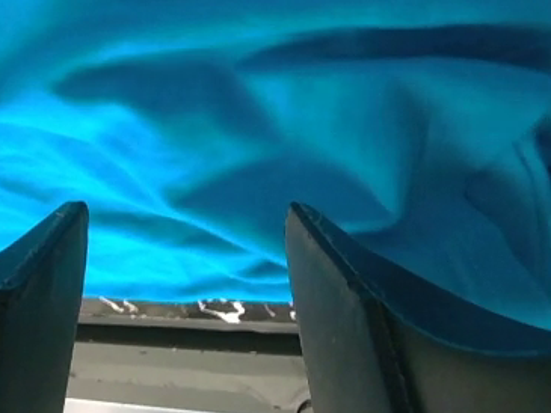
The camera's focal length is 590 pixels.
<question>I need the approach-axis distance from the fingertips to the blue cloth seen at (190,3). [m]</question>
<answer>0.042</answer>
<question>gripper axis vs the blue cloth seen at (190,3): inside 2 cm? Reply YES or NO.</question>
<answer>NO</answer>
